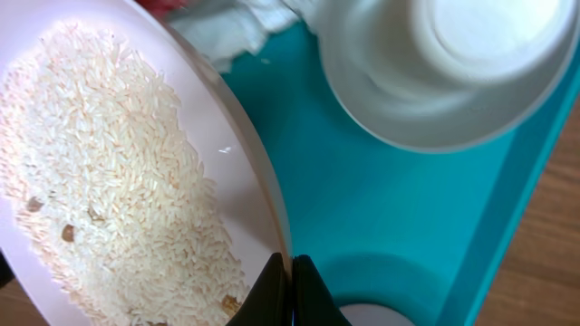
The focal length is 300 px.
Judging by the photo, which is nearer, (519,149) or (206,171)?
(206,171)

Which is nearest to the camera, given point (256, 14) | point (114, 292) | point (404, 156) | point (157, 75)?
point (157, 75)

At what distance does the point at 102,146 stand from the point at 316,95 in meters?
0.13

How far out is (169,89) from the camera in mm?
103

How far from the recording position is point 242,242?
11.0cm

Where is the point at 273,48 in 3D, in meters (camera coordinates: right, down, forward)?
(-0.012, -0.079, 0.200)

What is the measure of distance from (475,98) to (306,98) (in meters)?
0.10

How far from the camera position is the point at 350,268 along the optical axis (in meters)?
0.23

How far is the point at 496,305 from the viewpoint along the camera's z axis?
0.735 feet

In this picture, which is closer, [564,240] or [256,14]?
[256,14]

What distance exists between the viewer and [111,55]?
10.4cm

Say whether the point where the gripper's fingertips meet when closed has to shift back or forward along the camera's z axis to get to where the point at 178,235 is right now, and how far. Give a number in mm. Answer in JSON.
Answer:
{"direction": "forward", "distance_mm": 21}

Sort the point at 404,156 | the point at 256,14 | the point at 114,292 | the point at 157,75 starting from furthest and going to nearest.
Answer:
1. the point at 404,156
2. the point at 256,14
3. the point at 114,292
4. the point at 157,75

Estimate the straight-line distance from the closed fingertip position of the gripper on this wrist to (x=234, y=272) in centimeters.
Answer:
2.9

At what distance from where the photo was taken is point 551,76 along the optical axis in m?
0.14

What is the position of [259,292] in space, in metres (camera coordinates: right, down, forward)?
(-0.007, 0.029, 0.067)

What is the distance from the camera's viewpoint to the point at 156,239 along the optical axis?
11.9cm

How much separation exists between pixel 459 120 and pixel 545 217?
10.5 cm

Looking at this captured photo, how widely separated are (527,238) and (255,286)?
0.747 feet

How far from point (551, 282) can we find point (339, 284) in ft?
0.51

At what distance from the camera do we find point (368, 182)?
212 mm

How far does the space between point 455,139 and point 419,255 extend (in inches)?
4.03

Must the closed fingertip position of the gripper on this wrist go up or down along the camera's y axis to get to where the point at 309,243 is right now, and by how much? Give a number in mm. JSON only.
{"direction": "down", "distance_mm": 28}

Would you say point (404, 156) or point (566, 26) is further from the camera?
point (404, 156)

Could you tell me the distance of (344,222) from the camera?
0.728 ft

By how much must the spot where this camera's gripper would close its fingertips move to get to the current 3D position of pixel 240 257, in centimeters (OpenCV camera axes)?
(-1.8, 0.2, 1.6)

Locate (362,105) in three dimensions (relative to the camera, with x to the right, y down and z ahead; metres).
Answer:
(0.043, -0.035, 0.178)
